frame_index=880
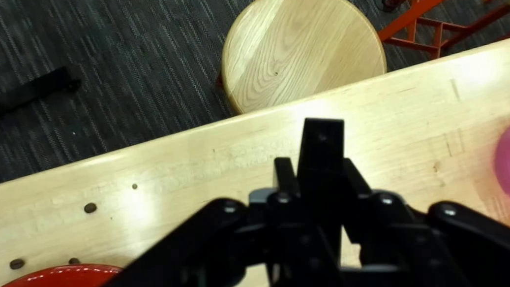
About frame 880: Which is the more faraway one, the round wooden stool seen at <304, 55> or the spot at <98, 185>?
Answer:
The round wooden stool seen at <304, 55> lies farther out.
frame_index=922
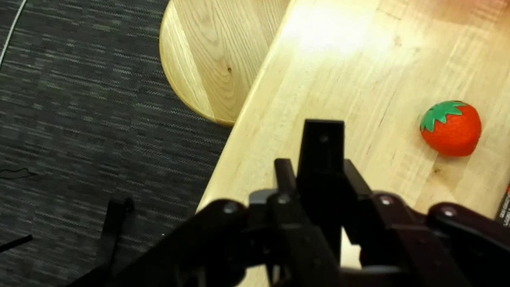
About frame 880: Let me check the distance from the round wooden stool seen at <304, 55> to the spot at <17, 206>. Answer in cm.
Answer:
Just about 56.1 cm.
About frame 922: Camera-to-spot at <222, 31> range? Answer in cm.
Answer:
It's 69.3 cm away.
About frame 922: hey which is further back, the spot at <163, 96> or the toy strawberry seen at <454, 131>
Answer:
The spot at <163, 96> is the farther one.
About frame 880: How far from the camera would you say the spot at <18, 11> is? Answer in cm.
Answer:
The depth is 134.2 cm.
